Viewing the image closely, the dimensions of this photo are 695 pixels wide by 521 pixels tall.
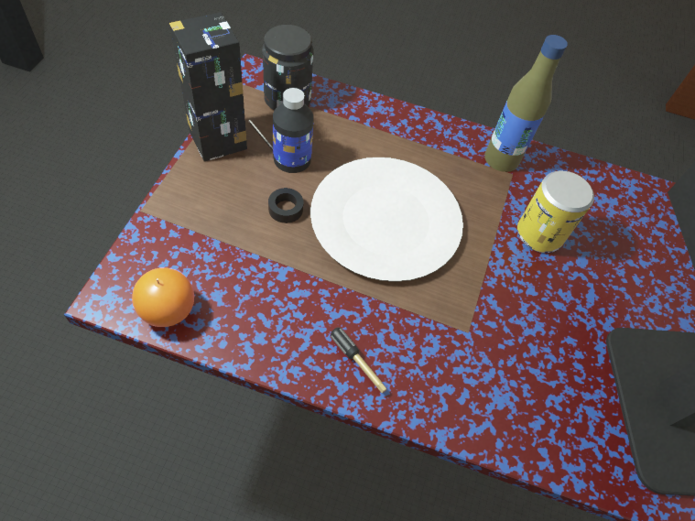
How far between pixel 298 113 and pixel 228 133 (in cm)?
12.7

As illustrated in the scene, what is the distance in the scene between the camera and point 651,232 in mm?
924

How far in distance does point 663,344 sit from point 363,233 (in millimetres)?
446

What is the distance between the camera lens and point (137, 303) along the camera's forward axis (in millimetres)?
712

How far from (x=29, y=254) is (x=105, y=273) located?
3.098 feet

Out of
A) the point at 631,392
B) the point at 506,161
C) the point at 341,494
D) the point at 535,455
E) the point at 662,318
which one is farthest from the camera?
the point at 341,494

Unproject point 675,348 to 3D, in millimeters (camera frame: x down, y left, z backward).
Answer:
(121, -453, -802)

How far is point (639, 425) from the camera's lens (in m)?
0.737

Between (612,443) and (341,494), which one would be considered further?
(341,494)

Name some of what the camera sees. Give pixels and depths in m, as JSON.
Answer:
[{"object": "box", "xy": [211, 83], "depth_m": 0.798}, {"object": "jar", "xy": [287, 63], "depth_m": 0.897}, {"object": "bottle", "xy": [525, 109], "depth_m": 0.852}]

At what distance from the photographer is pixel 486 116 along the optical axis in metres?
2.034

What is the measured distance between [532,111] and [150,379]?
1.073 m

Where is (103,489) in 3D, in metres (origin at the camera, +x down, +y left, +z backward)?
(0.506, 0.541, -1.272)

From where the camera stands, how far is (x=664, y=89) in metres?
2.208

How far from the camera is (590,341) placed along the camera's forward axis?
807 millimetres

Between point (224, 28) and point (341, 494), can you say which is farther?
point (341, 494)

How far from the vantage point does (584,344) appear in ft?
2.636

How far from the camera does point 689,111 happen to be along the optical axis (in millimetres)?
2105
